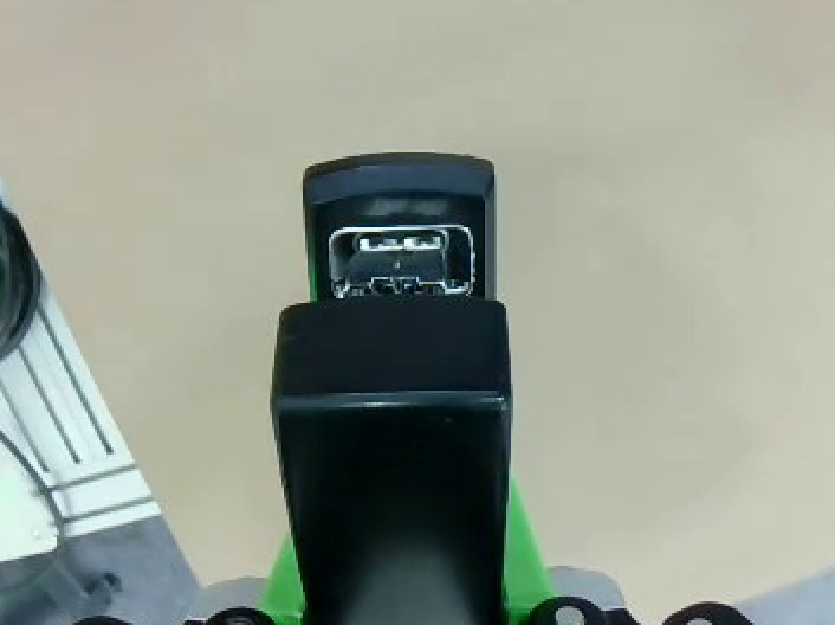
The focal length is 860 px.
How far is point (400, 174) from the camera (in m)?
0.13
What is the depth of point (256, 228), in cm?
42.3
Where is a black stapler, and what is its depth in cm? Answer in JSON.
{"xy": [393, 484], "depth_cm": 9.7}
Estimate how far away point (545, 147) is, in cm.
40.6
